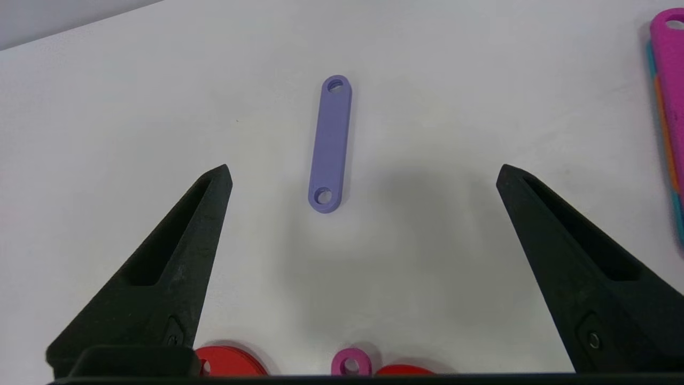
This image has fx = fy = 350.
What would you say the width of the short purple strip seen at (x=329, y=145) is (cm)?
2.0 cm
